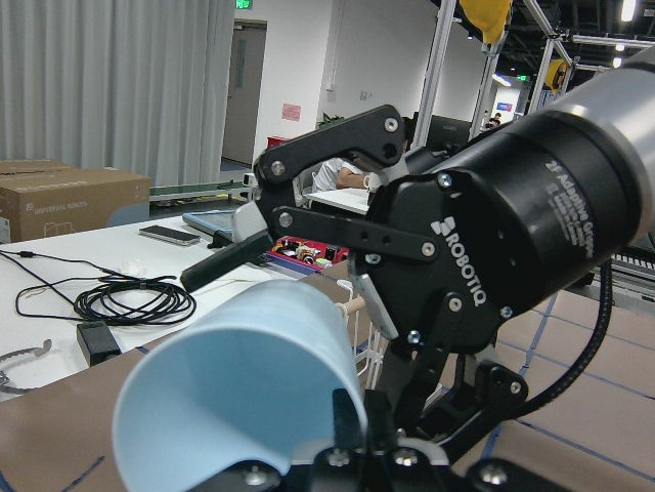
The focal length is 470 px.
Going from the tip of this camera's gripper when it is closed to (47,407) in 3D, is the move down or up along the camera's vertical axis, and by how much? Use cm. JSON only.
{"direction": "down", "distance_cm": 12.6}

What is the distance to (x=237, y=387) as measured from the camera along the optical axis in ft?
0.661

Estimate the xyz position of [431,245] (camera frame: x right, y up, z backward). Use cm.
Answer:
(4.0, 0.0, -18.9)

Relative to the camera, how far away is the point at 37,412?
20.71 inches

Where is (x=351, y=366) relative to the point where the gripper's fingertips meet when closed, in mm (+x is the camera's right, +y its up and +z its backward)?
(-5, 17, -1)

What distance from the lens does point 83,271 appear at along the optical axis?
1.074m

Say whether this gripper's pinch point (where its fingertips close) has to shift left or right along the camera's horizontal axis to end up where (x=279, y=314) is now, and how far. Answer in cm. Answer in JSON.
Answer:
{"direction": "left", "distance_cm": 3.0}

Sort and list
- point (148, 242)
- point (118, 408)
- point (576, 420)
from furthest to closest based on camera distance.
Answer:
point (148, 242) → point (576, 420) → point (118, 408)

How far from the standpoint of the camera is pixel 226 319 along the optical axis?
15.4 centimetres

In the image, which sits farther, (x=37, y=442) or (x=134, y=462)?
(x=37, y=442)

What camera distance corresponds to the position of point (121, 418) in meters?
0.150

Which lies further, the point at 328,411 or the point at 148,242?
the point at 148,242

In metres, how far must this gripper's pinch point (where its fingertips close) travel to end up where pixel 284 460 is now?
0.043

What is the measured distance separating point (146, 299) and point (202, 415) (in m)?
0.874

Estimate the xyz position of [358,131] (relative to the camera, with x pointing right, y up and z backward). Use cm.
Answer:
(1.0, 4.4, -18.4)

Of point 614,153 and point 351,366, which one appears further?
point 614,153

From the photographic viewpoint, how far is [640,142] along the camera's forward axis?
7.45 inches

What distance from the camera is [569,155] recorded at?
0.613ft

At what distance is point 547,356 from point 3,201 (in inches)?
105.65

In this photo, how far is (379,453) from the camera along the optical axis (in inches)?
4.87

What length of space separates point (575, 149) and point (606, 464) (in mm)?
588

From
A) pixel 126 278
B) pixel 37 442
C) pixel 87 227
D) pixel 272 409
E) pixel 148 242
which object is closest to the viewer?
pixel 272 409

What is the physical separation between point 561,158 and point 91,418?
55.1 centimetres

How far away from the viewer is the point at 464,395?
0.208 metres

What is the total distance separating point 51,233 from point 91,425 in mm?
2481

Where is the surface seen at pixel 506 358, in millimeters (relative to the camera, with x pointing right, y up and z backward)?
(309, -200, -839)

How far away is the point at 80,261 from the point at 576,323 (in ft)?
3.772
